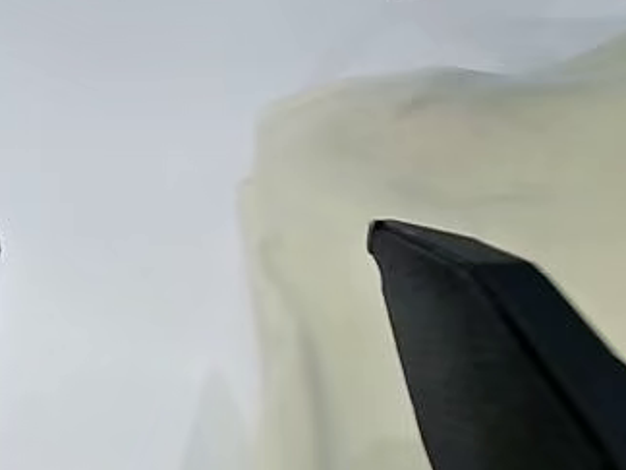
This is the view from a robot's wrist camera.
<question>For this image, is the camera closer to the point at (225, 441) or not, when compared with the folded T-shirt seen at (478, 155)? (Y/N)</question>
<answer>Y</answer>
<question>The point at (244, 151) or the point at (512, 291): which one is nearer the camera? Answer in a sentence.</question>
<answer>The point at (512, 291) is the nearer one.</answer>
<question>Work out how far the point at (157, 440) is from the camera's viewpoint. Tell me briefly.</question>
<answer>Roughly 181 mm from the viewpoint.</answer>
<question>What's the range from the camera to the point at (72, 88)? Answer in a sentence.</question>
<answer>The point at (72, 88) sits about 344 mm away.</answer>
<question>Give me the range from the camera to the point at (551, 80). Answer in a sentence.</question>
<answer>That's 303 mm.</answer>
